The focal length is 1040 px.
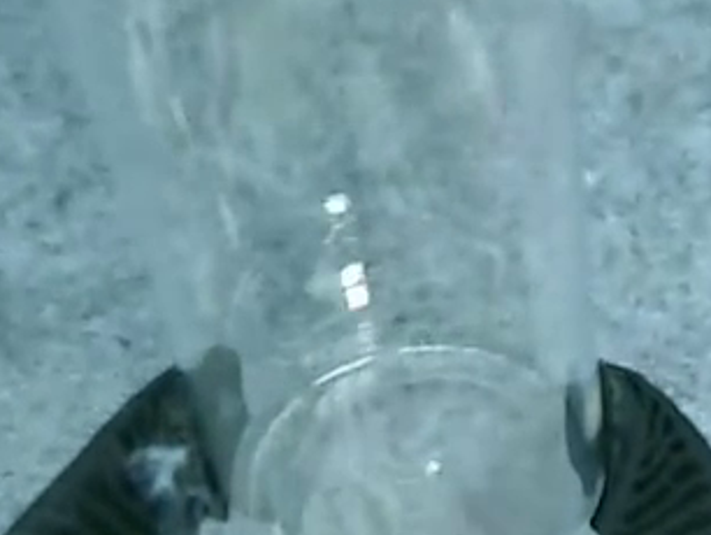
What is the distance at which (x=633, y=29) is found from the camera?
0.11 m

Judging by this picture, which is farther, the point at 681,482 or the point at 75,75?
the point at 75,75

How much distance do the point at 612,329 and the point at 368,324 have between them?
0.099 feet

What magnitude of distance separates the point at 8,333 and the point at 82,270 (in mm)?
13

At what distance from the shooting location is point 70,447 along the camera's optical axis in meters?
0.14

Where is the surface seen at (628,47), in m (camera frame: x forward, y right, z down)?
(0.114, 0.031, -0.025)

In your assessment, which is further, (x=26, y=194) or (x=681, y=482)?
(x=26, y=194)

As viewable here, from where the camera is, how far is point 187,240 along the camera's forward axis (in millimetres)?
124

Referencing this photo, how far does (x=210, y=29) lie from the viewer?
0.374 feet

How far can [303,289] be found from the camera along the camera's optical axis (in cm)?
12.3

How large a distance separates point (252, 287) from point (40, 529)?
3.8cm

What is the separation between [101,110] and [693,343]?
76 mm

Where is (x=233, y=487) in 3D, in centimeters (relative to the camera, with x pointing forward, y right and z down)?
(11.2, -1.2, 2.3)

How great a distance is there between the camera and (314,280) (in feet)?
0.40

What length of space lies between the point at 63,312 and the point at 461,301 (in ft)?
0.16

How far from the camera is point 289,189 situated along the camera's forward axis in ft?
0.39

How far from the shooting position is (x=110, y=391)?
0.14 metres

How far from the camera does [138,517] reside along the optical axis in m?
0.10

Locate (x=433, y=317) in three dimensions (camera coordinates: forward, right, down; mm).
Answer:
(123, 9, 6)

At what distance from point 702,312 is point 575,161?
1.03 inches

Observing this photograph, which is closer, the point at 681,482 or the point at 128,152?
the point at 681,482
